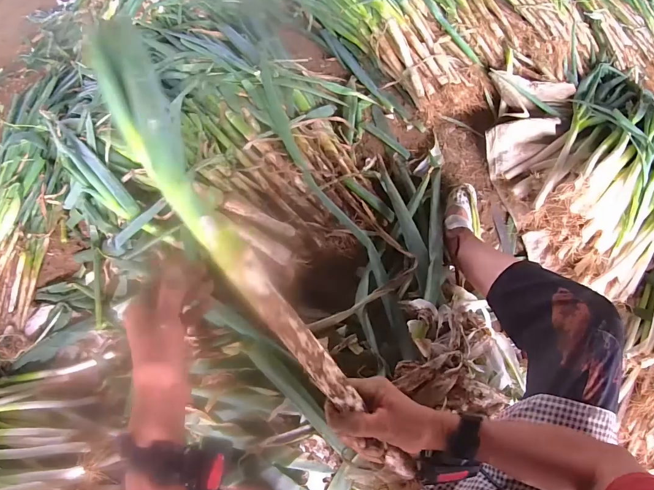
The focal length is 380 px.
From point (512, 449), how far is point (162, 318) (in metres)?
0.364

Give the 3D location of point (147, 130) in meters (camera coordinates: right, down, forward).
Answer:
(-0.174, -0.121, 0.337)

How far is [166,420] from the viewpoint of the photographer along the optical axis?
0.865 feet

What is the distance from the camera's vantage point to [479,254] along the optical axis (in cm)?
74.2

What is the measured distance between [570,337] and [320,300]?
1.565ft

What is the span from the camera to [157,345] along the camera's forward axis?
0.283 metres

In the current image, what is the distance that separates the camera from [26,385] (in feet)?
2.367

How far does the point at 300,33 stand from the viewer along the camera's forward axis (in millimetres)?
1186

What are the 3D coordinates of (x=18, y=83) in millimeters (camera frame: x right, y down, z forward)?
(-1535, -961, 1361)

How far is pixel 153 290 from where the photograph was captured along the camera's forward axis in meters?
0.309

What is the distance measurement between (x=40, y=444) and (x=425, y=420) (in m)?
0.922

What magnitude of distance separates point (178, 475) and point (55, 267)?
99.5cm

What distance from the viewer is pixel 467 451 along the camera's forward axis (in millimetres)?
350

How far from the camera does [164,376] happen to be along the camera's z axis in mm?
276

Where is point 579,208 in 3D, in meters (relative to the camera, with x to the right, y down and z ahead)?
(0.616, -0.115, 0.762)

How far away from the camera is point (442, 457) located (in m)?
0.349
